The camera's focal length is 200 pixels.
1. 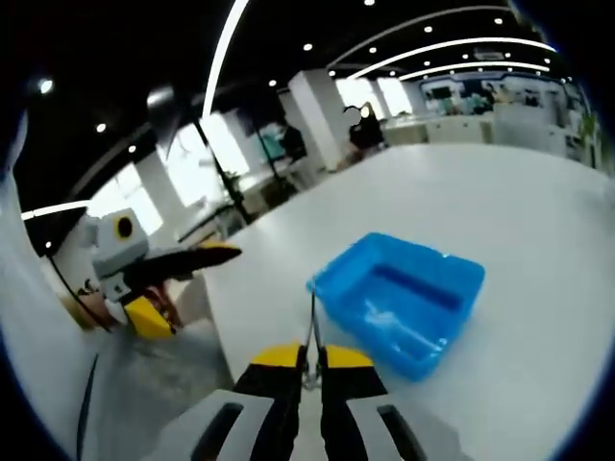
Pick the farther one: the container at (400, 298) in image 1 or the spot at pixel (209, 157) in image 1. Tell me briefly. The spot at pixel (209, 157) in image 1.
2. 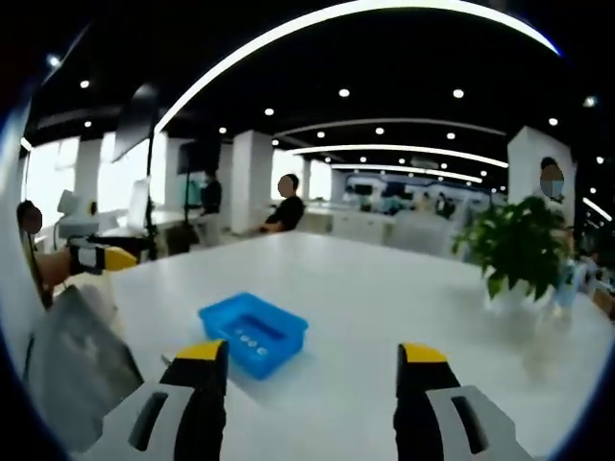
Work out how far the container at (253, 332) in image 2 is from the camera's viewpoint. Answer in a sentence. The camera is 34.6 centimetres from the container at (253, 332) in image 2.
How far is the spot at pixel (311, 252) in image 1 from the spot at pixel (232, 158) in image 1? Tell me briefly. Estimated: 393.8 centimetres.
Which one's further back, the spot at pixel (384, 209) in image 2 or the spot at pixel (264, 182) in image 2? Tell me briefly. Farther: the spot at pixel (384, 209) in image 2
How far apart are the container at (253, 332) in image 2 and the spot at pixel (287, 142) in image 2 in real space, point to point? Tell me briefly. Just about 527.1 centimetres.
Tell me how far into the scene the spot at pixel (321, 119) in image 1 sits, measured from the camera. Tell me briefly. 332.5 centimetres from the camera.
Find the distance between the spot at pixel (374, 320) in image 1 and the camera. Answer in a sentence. I'd estimate 21.7 centimetres.
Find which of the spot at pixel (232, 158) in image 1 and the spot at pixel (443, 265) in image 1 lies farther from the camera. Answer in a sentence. My answer is the spot at pixel (232, 158) in image 1.
